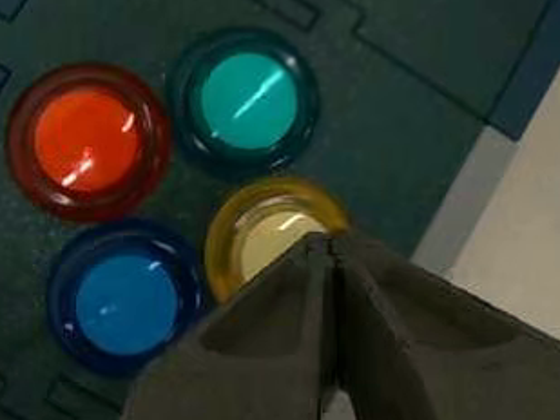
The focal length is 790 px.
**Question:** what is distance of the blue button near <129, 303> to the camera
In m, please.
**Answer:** 0.159

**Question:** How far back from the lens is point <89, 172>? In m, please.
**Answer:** 0.155

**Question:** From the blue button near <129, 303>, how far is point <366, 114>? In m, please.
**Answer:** 0.065

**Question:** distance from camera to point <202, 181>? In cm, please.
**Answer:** 16.8

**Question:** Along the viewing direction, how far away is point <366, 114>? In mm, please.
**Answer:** 173

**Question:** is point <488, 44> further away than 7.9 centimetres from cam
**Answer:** Yes

